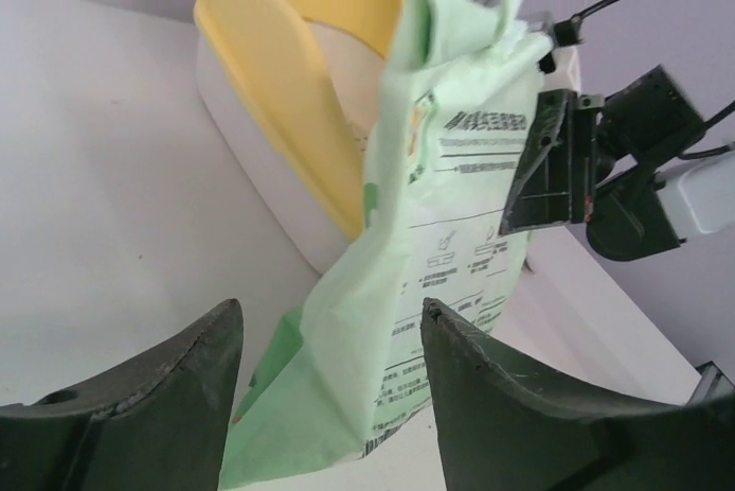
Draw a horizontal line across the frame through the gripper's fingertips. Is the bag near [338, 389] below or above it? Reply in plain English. The bag near [338, 389] appears below the gripper's fingertips in the frame.
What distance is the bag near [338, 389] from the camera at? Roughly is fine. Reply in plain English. Close to 206 mm.
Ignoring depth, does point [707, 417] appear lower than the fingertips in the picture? Yes.
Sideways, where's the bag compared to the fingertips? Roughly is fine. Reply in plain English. Should be 3 mm to the right.
